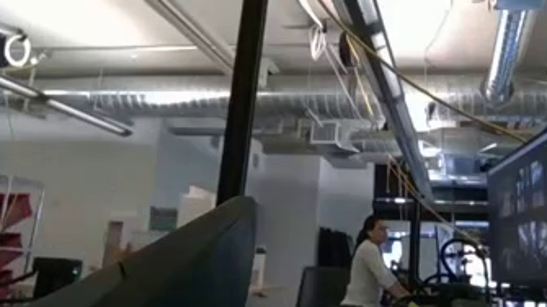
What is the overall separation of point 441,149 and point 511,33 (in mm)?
1593

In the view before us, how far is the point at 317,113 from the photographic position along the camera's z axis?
3.931 m

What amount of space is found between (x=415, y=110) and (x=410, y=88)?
0.803ft

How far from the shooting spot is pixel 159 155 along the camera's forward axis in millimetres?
4836

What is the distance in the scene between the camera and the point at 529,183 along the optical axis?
110.7cm

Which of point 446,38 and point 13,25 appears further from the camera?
point 13,25

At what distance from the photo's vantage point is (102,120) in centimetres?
478.9

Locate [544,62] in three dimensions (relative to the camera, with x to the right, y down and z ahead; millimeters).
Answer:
(1745, -583, 3147)

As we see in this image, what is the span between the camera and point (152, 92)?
395.6 cm

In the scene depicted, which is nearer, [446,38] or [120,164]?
[446,38]

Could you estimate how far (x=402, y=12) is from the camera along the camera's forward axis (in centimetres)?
287.1

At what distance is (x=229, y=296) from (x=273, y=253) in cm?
452.9

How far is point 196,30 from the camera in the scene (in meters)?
3.293

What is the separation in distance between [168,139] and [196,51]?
4.438ft

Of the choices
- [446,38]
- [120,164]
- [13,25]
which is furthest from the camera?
[120,164]

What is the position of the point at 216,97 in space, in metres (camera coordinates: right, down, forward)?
(-0.378, -0.395, 3.788)

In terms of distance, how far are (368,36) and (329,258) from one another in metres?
2.394

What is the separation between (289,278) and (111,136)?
1.979 metres

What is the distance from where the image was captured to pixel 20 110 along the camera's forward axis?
5.134 meters

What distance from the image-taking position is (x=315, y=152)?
485.1 centimetres

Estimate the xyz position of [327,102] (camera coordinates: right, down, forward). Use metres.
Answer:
(0.396, -0.372, 3.800)

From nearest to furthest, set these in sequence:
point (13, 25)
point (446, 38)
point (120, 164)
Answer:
1. point (446, 38)
2. point (13, 25)
3. point (120, 164)
